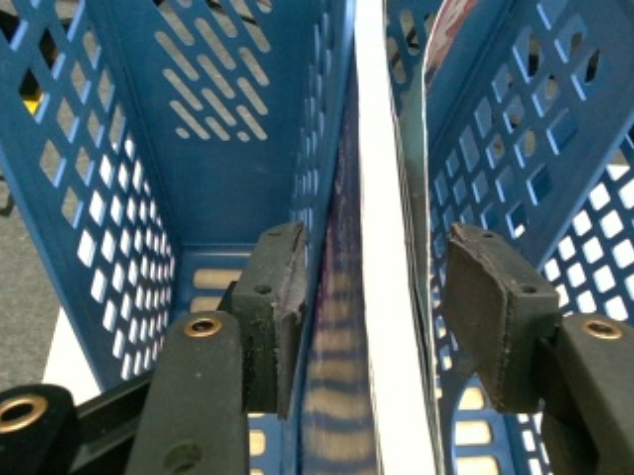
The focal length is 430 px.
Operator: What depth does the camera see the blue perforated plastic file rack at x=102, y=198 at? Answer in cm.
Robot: 17.7 centimeters
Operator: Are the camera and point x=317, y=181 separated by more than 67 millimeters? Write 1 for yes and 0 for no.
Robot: 1
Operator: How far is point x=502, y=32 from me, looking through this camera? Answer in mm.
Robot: 180 millimeters
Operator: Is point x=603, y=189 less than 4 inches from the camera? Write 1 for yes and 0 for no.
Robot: 0
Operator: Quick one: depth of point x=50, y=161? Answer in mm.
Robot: 1115 millimeters
